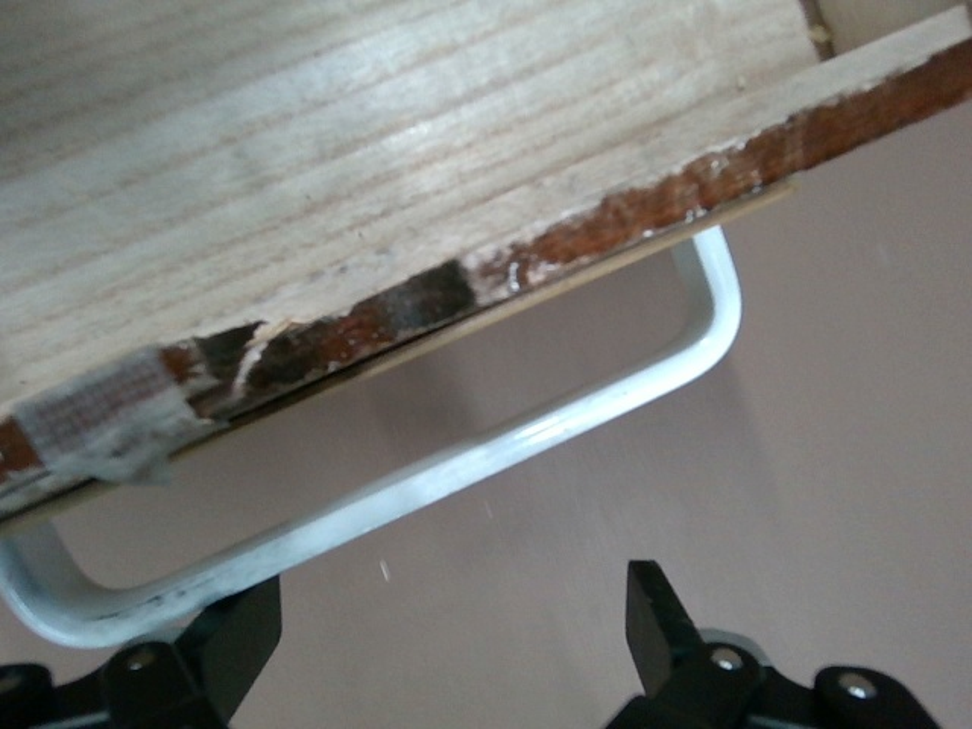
fingertip-to-handle @ (426, 479) distance:
5.4 centimetres
